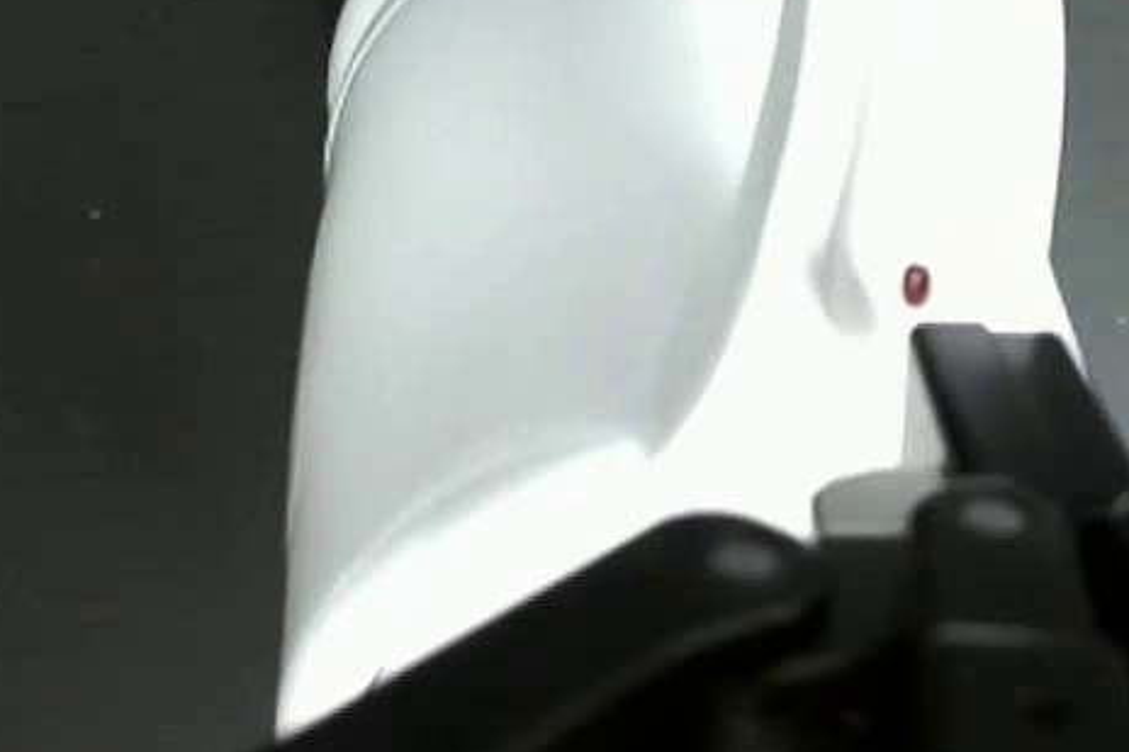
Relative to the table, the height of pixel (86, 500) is 0 mm.
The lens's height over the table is 330 mm.
